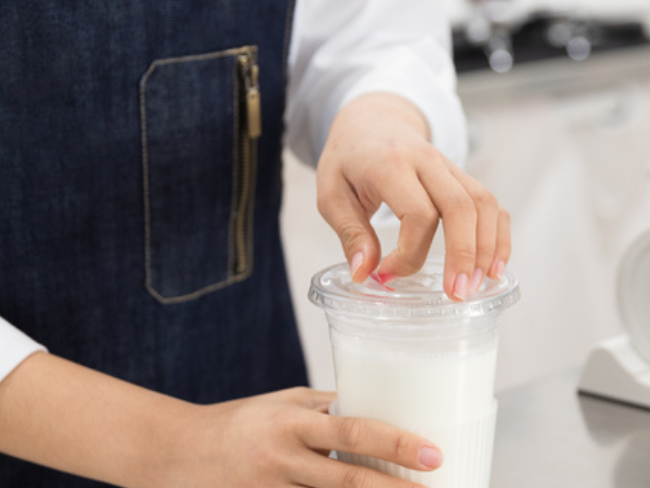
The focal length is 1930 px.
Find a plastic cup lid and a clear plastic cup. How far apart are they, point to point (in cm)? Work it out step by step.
Plastic cup lid: pixel (408, 295), depth ≈ 88.9 cm
Clear plastic cup: pixel (422, 373), depth ≈ 88.4 cm
Difference across the image ≈ 3.6 cm
Depth difference = 88.9 - 88.4 = 0.5 cm
Straight-line distance = sqrt(difference across the image^2 + depth difference^2) = sqrt(3.6^2 + 0.5^2) = 3.6 cm
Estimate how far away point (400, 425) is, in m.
0.90
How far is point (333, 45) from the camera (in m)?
1.22
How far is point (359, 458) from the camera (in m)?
0.92
